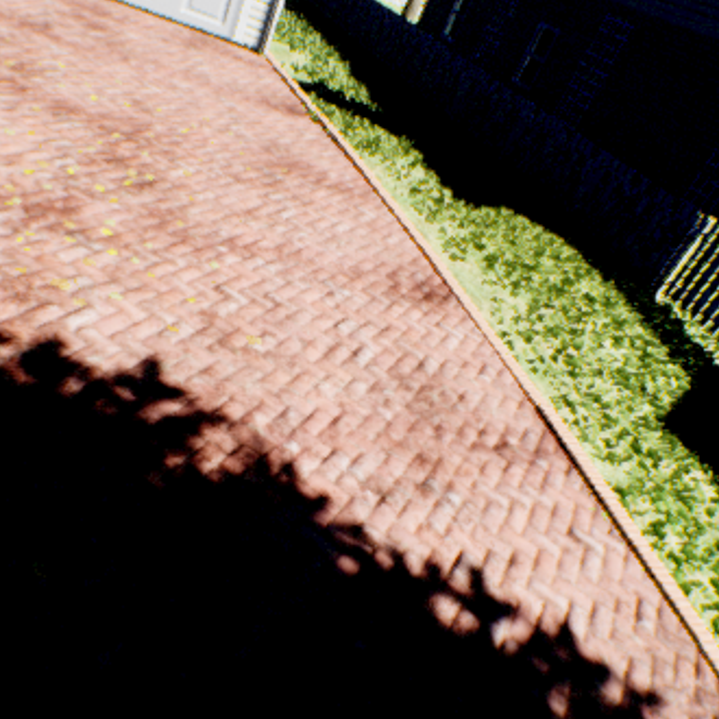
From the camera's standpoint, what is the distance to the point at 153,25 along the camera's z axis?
13.2m

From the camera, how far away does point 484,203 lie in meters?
11.6

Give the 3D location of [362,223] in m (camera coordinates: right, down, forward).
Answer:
(0.02, -1.72, 9.06)

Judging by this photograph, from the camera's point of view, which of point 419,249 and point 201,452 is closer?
point 201,452

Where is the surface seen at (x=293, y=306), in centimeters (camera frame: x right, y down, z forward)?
(-64, -49, 659)

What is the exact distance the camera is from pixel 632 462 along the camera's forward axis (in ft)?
23.6

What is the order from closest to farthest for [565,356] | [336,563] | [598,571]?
[336,563] < [598,571] < [565,356]

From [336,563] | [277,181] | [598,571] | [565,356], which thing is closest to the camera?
[336,563]

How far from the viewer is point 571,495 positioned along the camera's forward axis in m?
6.17

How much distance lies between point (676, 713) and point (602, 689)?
0.59 meters

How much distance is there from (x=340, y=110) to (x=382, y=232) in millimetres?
5200

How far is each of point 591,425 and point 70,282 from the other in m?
5.23

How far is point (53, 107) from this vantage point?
26.0 feet

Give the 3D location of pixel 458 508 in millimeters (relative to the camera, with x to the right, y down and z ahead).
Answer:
(751, 1156, 5357)

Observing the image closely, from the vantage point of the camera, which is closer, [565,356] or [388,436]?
[388,436]

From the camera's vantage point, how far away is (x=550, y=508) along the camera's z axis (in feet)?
19.3

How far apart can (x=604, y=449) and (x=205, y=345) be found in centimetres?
415

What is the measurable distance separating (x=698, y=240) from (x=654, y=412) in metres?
3.99

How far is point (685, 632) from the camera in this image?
541cm

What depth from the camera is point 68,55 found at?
967 centimetres

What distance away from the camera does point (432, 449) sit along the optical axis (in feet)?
19.0

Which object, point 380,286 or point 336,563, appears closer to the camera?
point 336,563

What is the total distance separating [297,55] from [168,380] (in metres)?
12.6
